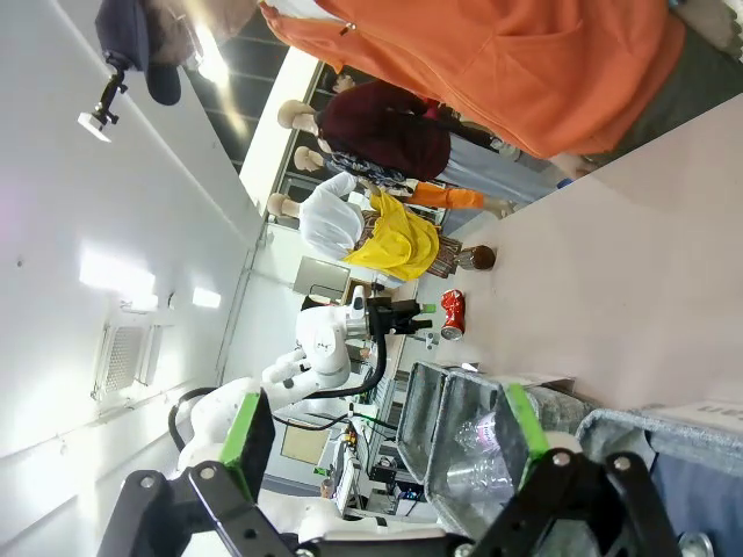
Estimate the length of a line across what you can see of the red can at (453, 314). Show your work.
Real span ≈ 12.5 cm
Edges: (453, 289), (453, 339)
Span in pixels = 339 - 289 = 50 px
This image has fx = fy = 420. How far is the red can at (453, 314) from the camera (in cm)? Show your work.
Depth = focal length × real span / span in pixels = 420 × 12.5 / 50 = 105.0 cm
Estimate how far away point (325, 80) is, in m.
4.438
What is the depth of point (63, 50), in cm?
133.4
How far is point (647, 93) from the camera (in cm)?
44.2
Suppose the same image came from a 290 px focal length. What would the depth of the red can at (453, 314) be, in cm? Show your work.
Depth = focal length × real span / span in pixels = 290 × 12.5 / 50 = 72.5 cm
